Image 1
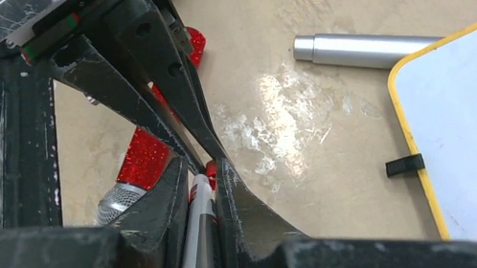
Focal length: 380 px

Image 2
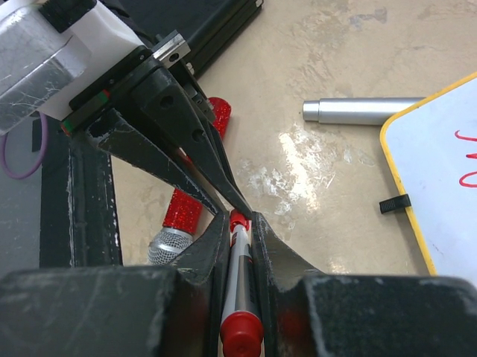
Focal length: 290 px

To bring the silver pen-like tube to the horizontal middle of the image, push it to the left.
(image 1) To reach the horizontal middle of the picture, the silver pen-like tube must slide left.
